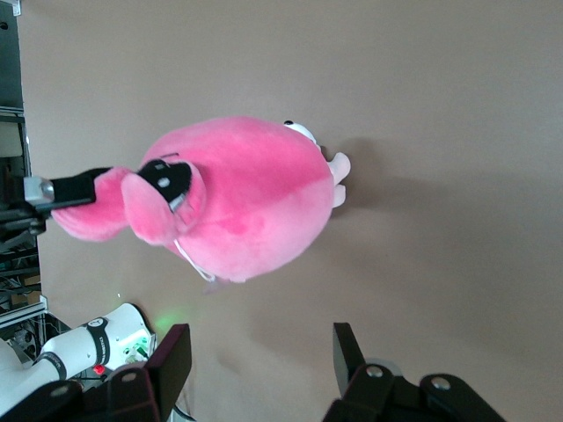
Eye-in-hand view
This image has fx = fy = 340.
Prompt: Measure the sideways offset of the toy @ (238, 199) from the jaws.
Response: Probably 1.1 in left.

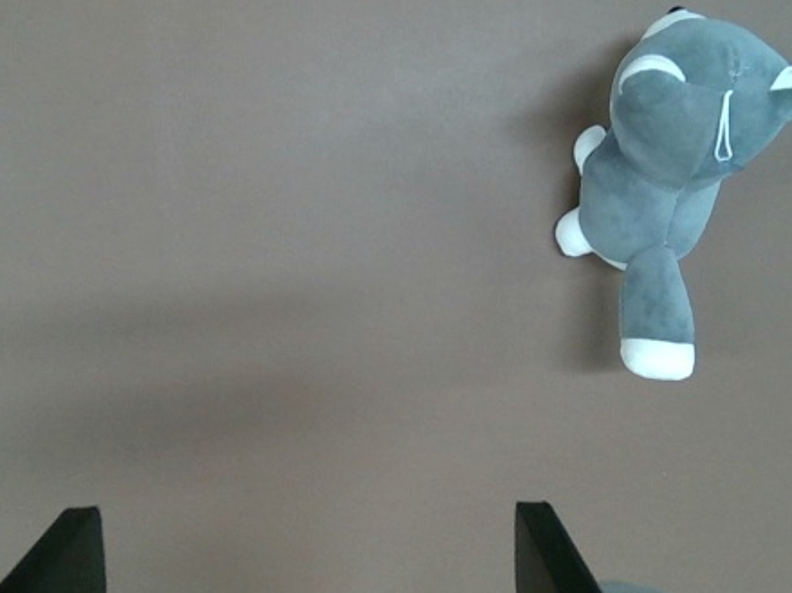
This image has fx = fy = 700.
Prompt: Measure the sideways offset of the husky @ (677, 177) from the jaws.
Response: Probably 9.6 in right.

